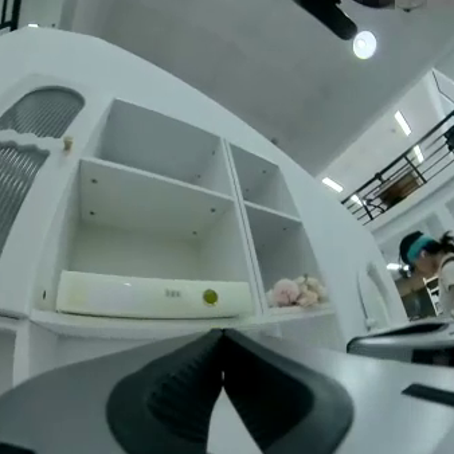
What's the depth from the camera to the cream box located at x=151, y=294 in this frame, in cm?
28.9 centimetres

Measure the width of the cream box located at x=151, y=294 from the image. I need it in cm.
6.2 centimetres

